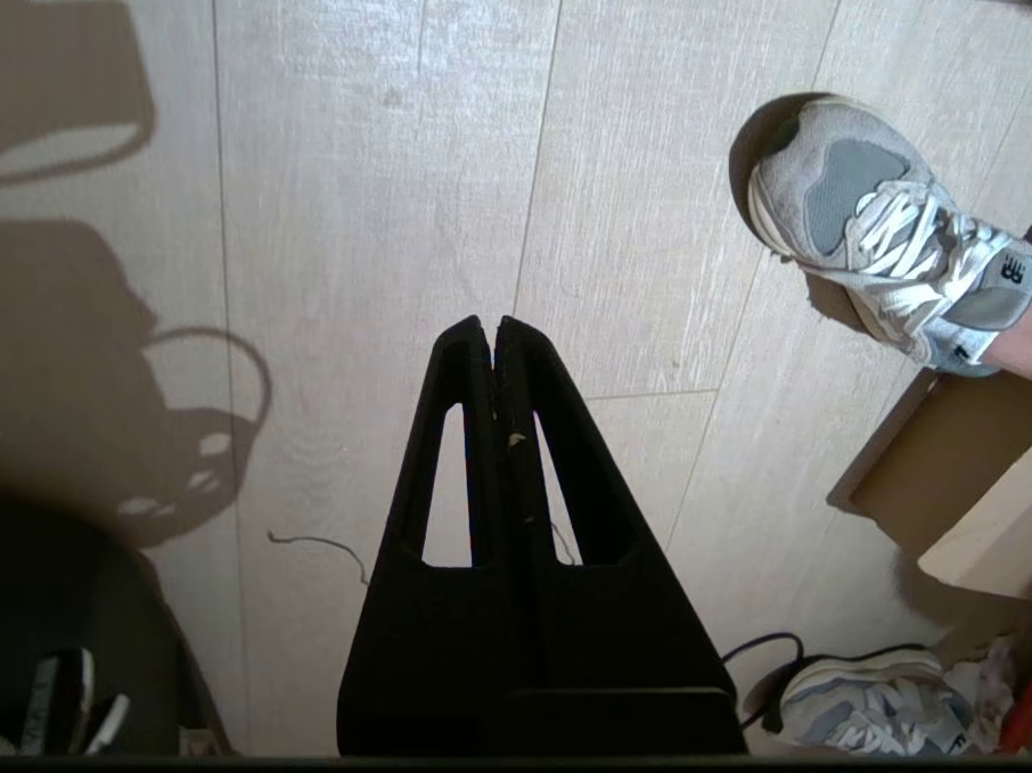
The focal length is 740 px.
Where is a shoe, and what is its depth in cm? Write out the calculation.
Position in the image: (854, 213)
Opposite edges: (773, 139), (999, 330)
Size in pixels = √((999 − 773)² + (330 − 139)²) = 296 px
Actual size ≈ 21.0 cm
Depth = focal length × actual size / size in pixels = 740 × 21.0 / 296 = 52.5 cm
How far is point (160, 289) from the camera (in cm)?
46.5
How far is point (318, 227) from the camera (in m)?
0.476
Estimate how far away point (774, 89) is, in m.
0.524
